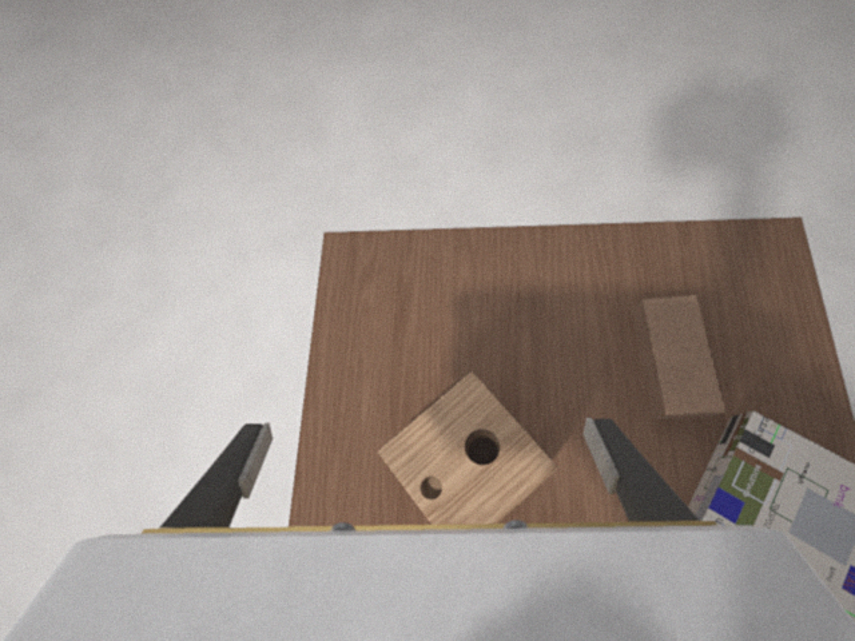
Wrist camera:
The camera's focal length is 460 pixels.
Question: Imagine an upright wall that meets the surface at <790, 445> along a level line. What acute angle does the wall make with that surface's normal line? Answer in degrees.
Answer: 0 deg

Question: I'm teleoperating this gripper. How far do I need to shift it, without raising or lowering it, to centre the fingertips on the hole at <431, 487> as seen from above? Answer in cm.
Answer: 2.6 centimeters

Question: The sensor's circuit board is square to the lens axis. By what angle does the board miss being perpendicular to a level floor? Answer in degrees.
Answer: 70 deg

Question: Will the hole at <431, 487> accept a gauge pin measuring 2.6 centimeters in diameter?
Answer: no

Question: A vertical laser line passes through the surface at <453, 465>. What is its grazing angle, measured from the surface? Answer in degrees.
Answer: 90 deg

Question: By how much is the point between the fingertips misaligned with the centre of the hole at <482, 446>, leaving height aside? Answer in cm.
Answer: 1.6 centimeters

